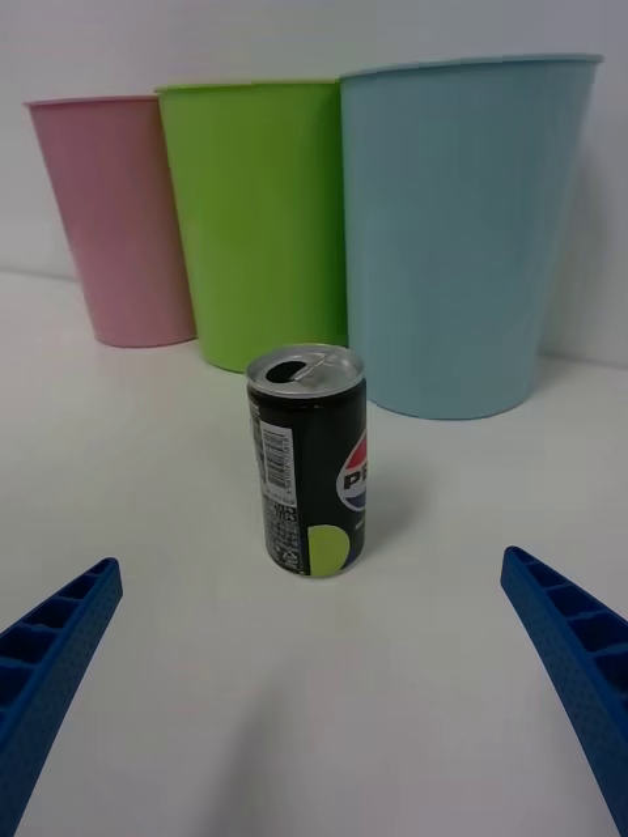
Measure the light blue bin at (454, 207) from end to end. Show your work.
Physical size: about 21.8 cm
Edge pixels: (470, 60), (481, 415)
Apparent size = sqrt((481 - 470)^2 + (415 - 60)^2) = 355 px
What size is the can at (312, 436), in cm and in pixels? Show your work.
Physical size: about 11.2 cm
Edge pixels: (301, 346), (329, 574)
Apparent size = sqrt((329 - 301)^2 + (574 - 346)^2) = 230 px
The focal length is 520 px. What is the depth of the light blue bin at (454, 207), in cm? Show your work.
Depth = focal length * physical size / apparent size = 520 * 21.8 / 355 = 31.9 cm
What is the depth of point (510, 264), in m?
0.322
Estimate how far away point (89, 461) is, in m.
0.352
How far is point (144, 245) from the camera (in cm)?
47.0
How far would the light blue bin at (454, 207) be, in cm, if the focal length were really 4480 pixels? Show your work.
Depth = focal length * physical size / apparent size = 4480 * 21.8 / 355 = 275.1 cm
